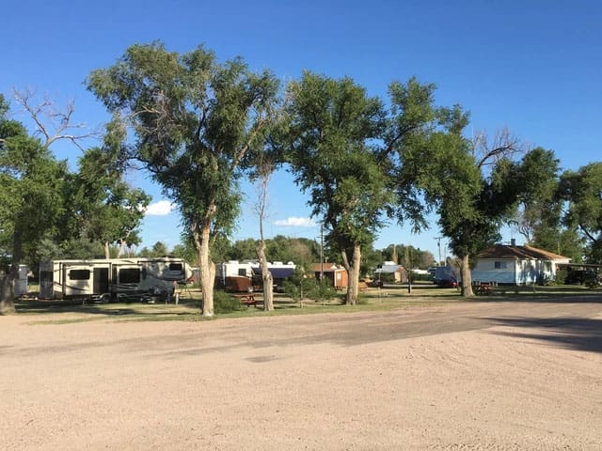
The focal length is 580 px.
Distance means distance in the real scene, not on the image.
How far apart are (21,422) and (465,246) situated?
130 ft

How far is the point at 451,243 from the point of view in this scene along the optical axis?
1770 inches

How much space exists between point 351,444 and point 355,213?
2638 centimetres

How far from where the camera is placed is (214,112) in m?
23.1

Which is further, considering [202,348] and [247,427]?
[202,348]

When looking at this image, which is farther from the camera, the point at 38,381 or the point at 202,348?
the point at 202,348

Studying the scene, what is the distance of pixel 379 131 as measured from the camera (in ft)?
113

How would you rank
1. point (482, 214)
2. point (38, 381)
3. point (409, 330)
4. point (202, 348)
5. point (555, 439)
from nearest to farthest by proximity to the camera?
point (555, 439)
point (38, 381)
point (202, 348)
point (409, 330)
point (482, 214)

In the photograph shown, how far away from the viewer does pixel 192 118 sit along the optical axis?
23505 millimetres

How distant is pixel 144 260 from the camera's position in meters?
38.5

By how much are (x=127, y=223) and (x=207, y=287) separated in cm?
2727

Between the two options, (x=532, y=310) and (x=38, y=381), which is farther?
(x=532, y=310)

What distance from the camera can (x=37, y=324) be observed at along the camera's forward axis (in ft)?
74.3

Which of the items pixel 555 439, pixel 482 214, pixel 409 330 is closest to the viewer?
pixel 555 439

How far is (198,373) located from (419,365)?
416 centimetres

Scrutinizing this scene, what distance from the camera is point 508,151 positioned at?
41.7m

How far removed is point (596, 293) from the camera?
1752 inches

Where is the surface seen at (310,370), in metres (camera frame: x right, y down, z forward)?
(0.18, 2.67, 10.58)

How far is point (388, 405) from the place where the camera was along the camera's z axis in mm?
7807

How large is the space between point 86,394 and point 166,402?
1.53 metres

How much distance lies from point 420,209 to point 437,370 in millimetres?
27296

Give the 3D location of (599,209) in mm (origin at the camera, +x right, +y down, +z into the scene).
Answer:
(27781, -1445, 53278)

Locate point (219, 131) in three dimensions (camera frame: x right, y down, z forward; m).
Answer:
(-3.33, -3.88, 23.66)
